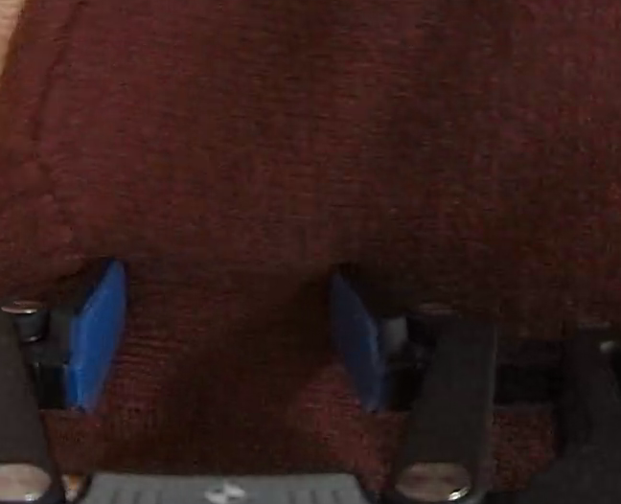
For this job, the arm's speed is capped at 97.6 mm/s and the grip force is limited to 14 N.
1. Which has more distance from the camera: the point at x=468, y=470 or the point at x=157, y=203?
the point at x=157, y=203
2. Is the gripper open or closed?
It is open
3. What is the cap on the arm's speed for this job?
97.6 mm/s
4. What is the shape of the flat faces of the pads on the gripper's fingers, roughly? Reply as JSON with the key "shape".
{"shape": "four-sided"}
5. what is distance of the dark red knitted sweater at x=574, y=88 to the camera
around 14.3 cm
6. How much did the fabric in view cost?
Can't tell from the photo
